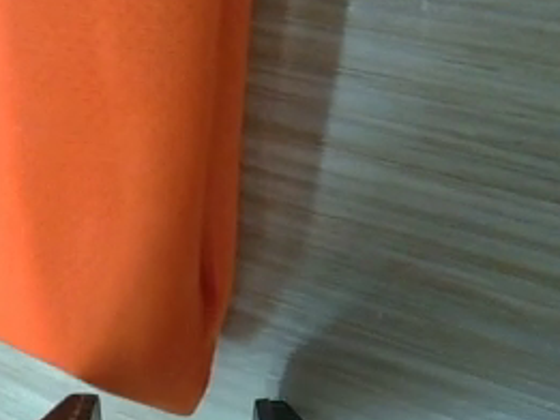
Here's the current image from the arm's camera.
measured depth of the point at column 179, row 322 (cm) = 12.8
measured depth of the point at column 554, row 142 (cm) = 10.6
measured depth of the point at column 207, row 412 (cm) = 15.9
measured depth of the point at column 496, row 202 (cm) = 11.3
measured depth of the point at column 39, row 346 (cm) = 14.4
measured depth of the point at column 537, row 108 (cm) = 10.5
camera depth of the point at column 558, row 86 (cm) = 10.3
